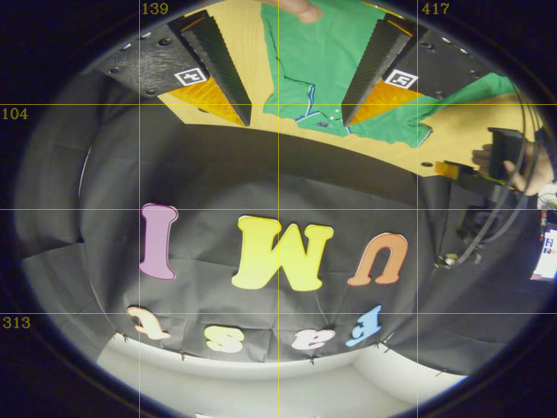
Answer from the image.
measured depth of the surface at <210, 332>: 0.68 m.
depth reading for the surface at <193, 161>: 0.59 m.
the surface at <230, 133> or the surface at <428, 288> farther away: The surface at <428, 288>.
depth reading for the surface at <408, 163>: 0.63 m.
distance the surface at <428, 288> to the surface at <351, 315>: 0.57 m.
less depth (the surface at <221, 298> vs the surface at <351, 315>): The surface at <221, 298>.
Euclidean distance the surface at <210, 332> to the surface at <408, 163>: 1.29 m.
